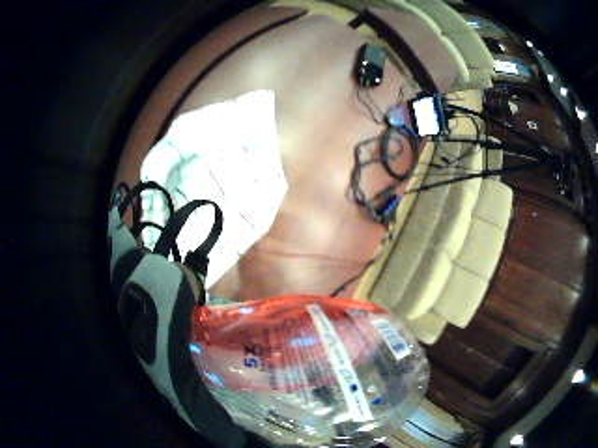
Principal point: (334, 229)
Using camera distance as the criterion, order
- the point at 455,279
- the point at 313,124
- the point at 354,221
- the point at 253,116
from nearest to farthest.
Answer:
the point at 253,116 < the point at 313,124 < the point at 354,221 < the point at 455,279

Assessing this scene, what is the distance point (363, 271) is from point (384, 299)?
31.67 inches

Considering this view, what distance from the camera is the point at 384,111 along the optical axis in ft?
0.997

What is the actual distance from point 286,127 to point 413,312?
1.147 metres

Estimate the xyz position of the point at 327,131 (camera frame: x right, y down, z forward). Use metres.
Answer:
(-0.014, -0.210, 0.265)

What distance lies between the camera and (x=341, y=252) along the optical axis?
361 millimetres

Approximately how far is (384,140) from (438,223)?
870mm

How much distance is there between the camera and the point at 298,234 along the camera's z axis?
29.7 cm

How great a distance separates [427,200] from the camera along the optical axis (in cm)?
102.0

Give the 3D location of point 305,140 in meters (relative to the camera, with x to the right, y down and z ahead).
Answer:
(-0.058, -0.178, 0.252)

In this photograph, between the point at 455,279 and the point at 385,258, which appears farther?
the point at 385,258

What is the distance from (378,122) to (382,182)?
167mm

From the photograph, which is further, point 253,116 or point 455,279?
point 455,279

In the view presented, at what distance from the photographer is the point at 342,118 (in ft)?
0.882

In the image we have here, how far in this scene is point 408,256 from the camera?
1.003 m

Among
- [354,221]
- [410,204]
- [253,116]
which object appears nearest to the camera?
[253,116]

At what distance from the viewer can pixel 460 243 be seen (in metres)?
0.777

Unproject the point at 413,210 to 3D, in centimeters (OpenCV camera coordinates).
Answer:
(67.7, -16.4, 110.3)

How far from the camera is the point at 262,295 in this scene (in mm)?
293

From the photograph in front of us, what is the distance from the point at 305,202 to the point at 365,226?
0.570ft

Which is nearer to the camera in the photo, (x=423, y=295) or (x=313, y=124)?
(x=313, y=124)

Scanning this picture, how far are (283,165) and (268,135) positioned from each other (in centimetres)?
6.4

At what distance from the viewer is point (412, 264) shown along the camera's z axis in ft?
3.136
